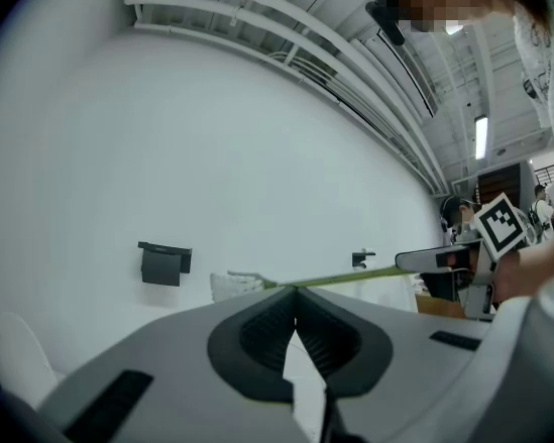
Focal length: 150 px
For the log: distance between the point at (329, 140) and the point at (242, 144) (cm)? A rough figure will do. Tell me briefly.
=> Just about 72 centimeters.
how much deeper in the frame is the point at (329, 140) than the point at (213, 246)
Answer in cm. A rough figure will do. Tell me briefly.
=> Around 46 centimeters, I think.
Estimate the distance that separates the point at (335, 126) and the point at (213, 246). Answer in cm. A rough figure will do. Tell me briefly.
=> Best guess: 134 centimeters.
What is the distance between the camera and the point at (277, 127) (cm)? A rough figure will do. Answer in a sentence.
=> The point at (277, 127) sits about 85 centimeters away.
